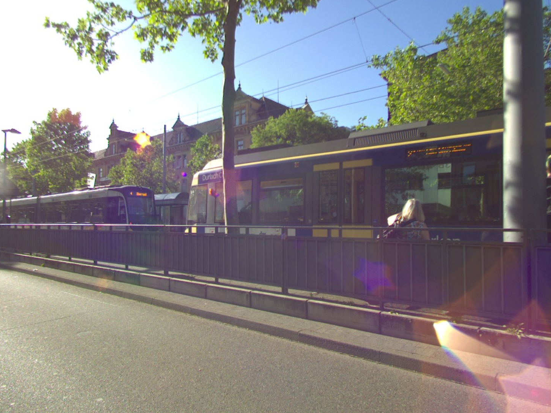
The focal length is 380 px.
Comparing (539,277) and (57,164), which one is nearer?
(539,277)

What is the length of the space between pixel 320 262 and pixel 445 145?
168 inches

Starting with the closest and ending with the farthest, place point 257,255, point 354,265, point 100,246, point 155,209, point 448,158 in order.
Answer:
point 354,265 < point 257,255 < point 448,158 < point 100,246 < point 155,209

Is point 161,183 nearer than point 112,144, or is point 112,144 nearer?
point 161,183

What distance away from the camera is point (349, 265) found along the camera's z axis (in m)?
4.75

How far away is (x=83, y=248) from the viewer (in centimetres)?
911

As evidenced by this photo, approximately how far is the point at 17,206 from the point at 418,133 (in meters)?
34.2

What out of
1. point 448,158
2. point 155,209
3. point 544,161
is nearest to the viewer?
point 544,161

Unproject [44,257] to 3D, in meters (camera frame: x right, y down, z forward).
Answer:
(-6.92, 1.47, 10.82)

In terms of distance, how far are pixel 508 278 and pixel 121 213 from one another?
20635 mm

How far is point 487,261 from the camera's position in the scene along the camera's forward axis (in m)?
3.88

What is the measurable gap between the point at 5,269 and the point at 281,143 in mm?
8979

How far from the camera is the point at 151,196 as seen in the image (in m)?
22.2

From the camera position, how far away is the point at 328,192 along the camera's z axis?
1010cm

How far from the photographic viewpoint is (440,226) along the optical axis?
4157 millimetres

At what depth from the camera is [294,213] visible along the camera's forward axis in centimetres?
1044

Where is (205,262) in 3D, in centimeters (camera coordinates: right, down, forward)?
(-119, 93, 637)

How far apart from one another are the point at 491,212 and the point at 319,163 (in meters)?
3.80

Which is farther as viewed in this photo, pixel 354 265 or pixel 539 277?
pixel 354 265

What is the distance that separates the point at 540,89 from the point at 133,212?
20.2 meters

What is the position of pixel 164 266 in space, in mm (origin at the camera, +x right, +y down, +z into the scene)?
(-2105, 1092, 6974)

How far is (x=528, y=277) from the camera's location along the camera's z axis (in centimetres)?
369

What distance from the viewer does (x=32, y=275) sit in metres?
9.54
